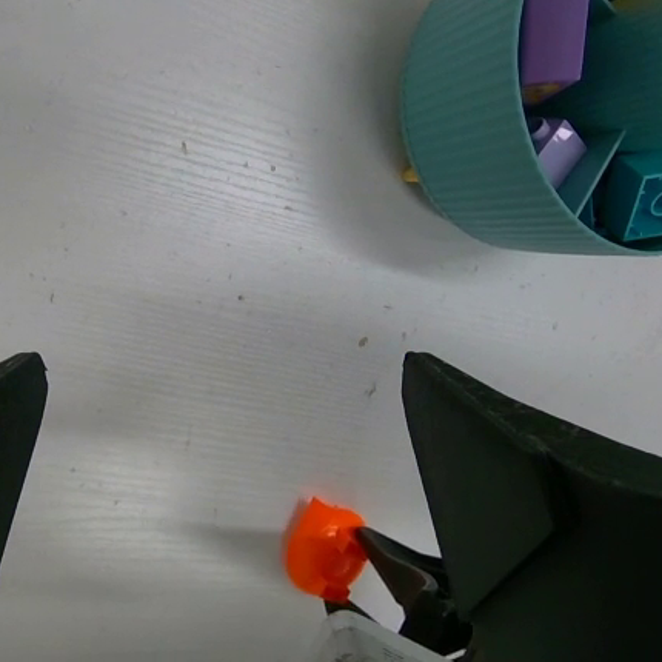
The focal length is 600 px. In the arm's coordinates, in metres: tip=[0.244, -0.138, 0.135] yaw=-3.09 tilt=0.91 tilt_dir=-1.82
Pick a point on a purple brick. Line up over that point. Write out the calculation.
Purple brick: pixel (555, 14)
Spot straight below the gripper: (132, 329)
Offset right in the image ≈ 0.128 m
Offset up in the image ≈ 0.112 m
Image right, in the arm's axes = (cos(yaw), sin(yaw)) = (cos(-3.09), sin(-3.09)) = (-0.999, -0.052)
Image up, in the arm's axes = (-sin(yaw), cos(yaw)) = (0.052, -0.999)
Move = offset right × image right + offset up × image up = 0.128 × (-0.999, -0.052) + 0.112 × (0.052, -0.999) = (-0.122, -0.119) m
New position = tip + move = (0.244, -0.138) + (-0.122, -0.119) = (0.122, -0.257) m
Distance to move = √((-0.122)² + (-0.119)²) = 0.170 m
Lined up before the move (within 0.02 m)? 0.170 ≥ 0.02, so no
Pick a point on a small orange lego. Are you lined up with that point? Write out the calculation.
Small orange lego: pixel (325, 558)
Spot straight below the gripper: (132, 329)
Offset right in the image ≈ 0.087 m
Offset up in the image ≈ -0.113 m
Image right, in the arm's axes = (cos(yaw), sin(yaw)) = (cos(-3.09), sin(-3.09)) = (-0.999, -0.052)
Image up, in the arm's axes = (-sin(yaw), cos(yaw)) = (0.052, -0.999)
Move = offset right × image right + offset up × image up = 0.087 × (-0.999, -0.052) + (-0.113) × (0.052, -0.999) = (-0.093, 0.108) m
New position = tip + move = (0.244, -0.138) + (-0.093, 0.108) = (0.151, -0.030) m
Distance to move = √((-0.093)² + 0.108²) = 0.143 m
Lined up (within 0.02 m)? 0.143 ≥ 0.02, so no
